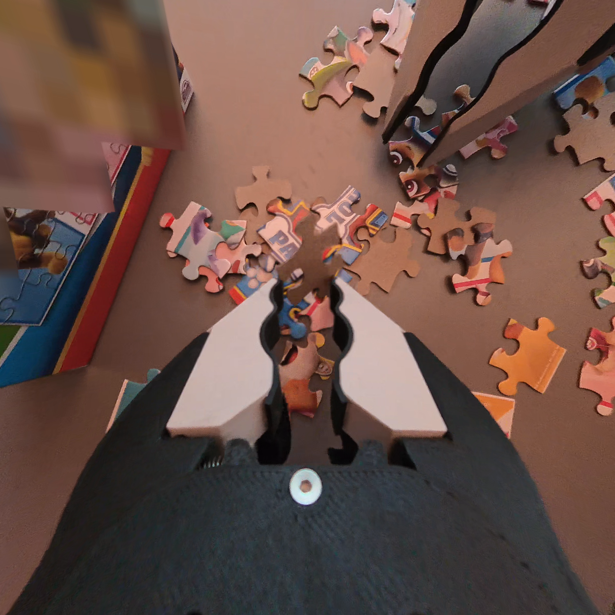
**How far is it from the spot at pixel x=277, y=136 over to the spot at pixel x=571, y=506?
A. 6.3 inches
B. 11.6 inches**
B

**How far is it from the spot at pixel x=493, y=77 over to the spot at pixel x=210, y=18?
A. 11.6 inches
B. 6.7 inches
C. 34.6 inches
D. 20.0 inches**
B

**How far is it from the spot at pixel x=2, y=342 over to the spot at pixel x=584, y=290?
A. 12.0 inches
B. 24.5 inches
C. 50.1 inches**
A

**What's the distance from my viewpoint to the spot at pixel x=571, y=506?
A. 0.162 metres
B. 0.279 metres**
A

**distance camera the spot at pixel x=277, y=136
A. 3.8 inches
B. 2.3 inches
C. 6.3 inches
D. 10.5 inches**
C

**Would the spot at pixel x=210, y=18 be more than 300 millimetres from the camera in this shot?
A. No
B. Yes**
A

